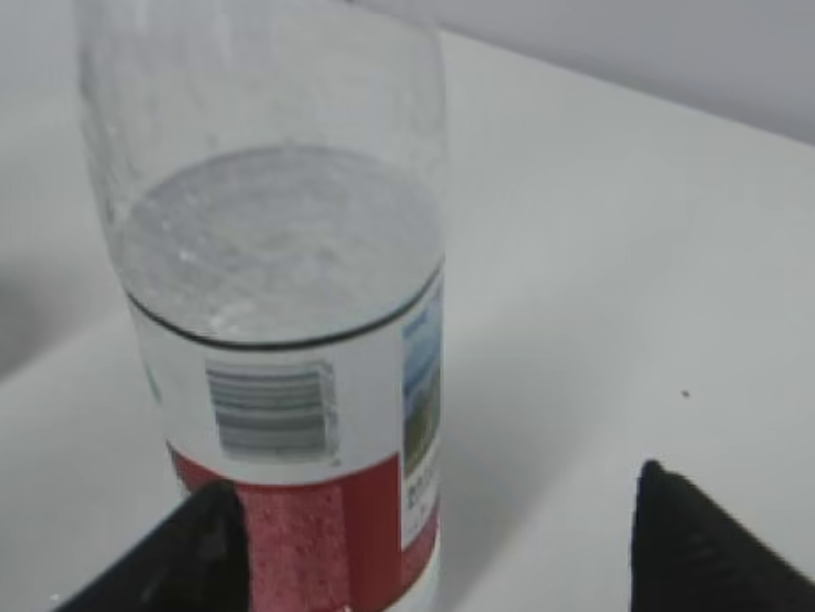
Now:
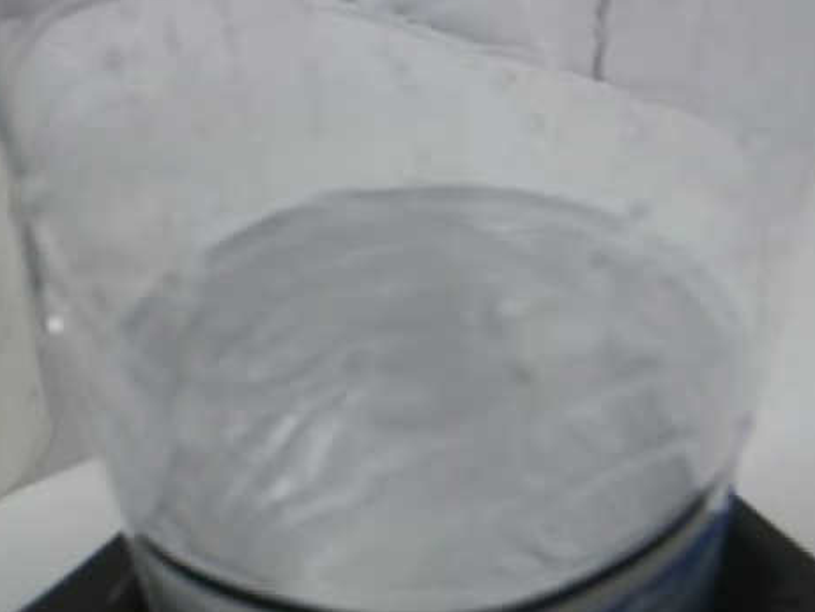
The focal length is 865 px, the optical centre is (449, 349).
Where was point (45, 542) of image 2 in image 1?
out of view
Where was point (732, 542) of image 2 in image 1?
on the gripper
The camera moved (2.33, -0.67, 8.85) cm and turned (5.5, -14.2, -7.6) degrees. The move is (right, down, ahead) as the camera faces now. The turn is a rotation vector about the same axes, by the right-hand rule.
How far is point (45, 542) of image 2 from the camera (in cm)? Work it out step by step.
Same point in image 1: out of view, so can't triangulate
Depth ≈ 23.4 cm
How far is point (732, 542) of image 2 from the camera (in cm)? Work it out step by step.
Same point in image 1: it moves with the camera, so can't triangulate
Depth ≈ 9.8 cm
